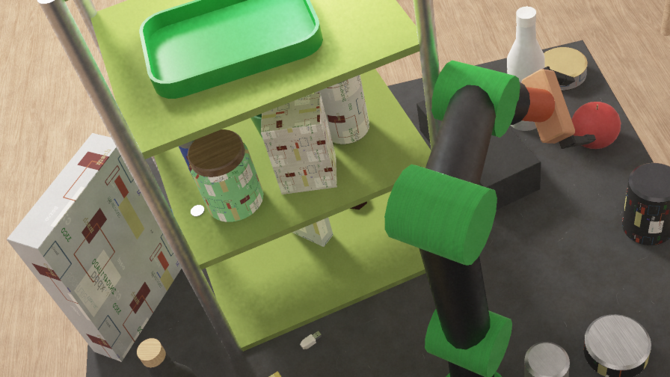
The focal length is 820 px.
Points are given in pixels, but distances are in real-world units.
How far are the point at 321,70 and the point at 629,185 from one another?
514 mm

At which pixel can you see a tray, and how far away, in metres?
[224, 42], 1.001 metres

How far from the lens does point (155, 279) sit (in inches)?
50.80

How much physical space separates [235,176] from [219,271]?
12.94 inches

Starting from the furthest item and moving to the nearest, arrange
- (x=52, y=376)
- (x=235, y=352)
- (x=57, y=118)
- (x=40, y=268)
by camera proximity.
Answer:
(x=57, y=118), (x=52, y=376), (x=235, y=352), (x=40, y=268)

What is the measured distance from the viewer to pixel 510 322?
96.1 cm

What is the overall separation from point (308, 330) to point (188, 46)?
0.471m

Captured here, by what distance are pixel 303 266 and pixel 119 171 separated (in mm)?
328

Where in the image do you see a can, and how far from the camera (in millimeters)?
[647, 204], 1161 millimeters

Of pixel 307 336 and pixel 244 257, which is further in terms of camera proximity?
pixel 244 257

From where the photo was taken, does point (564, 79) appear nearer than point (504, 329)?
No

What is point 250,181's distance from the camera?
1065 mm

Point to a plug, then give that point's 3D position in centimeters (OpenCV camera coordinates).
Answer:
(310,340), at (-3.6, 22.4, 121.0)

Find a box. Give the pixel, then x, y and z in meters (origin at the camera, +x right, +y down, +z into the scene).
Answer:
[300, 145], at (-0.044, -0.055, 1.046)

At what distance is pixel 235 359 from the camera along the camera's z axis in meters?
1.221

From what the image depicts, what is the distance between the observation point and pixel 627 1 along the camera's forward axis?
2.553 m

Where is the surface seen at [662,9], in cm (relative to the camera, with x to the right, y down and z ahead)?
(99.6, -54.4, 250.1)

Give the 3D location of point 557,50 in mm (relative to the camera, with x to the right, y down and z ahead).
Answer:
(402, -249, 1488)

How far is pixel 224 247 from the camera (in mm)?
1075

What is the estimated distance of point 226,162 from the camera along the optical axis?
1.024m

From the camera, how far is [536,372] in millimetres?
987
